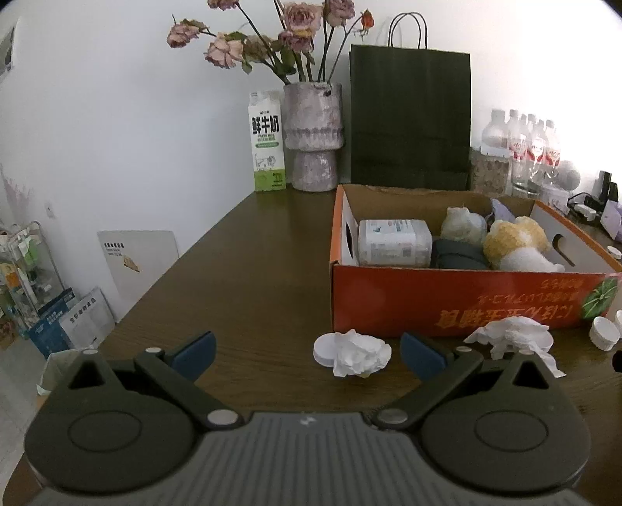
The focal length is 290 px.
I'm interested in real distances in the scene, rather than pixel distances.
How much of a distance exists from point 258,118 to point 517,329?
0.606m

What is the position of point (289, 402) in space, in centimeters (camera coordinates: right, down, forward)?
(-1.3, 10.0, 18.7)

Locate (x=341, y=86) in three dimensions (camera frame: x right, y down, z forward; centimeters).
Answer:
(7.2, -37.0, 53.9)

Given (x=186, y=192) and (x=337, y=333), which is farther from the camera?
(x=186, y=192)

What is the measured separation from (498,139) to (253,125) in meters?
0.589

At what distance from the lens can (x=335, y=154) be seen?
24.06 inches

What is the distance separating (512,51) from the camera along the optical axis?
0.442 meters

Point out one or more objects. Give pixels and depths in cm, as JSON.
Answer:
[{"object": "orange cardboard box", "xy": [466, 300], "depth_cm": 20.2}, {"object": "white container", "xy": [394, 243], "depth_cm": 30.7}, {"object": "crumpled tissue", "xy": [360, 356], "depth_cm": 18.5}, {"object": "black paper bag", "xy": [410, 116], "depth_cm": 50.9}, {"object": "milk carton", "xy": [268, 143], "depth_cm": 60.6}]

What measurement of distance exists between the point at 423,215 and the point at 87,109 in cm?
112.1

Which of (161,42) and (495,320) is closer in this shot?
(495,320)

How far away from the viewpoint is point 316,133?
1.819ft

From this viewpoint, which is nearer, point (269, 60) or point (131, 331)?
point (131, 331)

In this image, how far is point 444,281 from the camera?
0.196 metres

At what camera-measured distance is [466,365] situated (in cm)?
7.9

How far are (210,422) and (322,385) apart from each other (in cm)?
15.7

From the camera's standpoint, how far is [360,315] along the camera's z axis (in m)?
0.223

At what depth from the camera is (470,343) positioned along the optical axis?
0.713 feet

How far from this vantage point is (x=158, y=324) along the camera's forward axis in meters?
0.265
